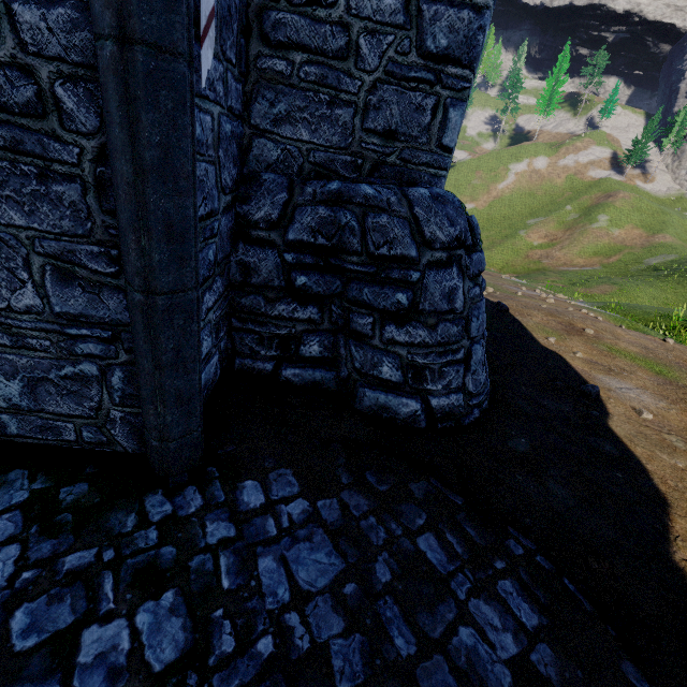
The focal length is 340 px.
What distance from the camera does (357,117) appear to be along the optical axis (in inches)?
162

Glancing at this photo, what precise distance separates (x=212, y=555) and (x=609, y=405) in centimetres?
639

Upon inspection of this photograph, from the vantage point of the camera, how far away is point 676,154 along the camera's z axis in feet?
207

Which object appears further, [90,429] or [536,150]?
[536,150]

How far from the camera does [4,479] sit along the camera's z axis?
295 centimetres

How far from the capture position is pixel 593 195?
192ft

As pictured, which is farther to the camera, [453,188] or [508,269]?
[453,188]

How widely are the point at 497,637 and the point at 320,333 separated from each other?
3428 millimetres

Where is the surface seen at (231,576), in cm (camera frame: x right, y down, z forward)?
(-84, 175, 258)

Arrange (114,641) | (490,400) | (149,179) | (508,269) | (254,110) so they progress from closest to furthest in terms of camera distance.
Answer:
(149,179)
(114,641)
(254,110)
(490,400)
(508,269)

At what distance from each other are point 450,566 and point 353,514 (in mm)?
916

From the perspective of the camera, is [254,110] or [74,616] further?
[254,110]

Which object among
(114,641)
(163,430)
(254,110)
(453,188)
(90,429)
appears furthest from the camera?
(453,188)

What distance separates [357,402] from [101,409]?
2.77 metres

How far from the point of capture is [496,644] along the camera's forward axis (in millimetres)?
2486

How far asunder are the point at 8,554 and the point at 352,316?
3.65m

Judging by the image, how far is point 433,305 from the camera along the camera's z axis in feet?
13.4

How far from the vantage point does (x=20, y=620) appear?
2162mm

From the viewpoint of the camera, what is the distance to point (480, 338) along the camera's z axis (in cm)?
470

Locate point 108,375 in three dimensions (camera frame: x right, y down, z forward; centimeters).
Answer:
(-198, 27, 290)

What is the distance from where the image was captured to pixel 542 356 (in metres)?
7.12

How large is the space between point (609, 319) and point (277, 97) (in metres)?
12.9

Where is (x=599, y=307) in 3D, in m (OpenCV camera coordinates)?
(13.81, -1.94, 18.53)
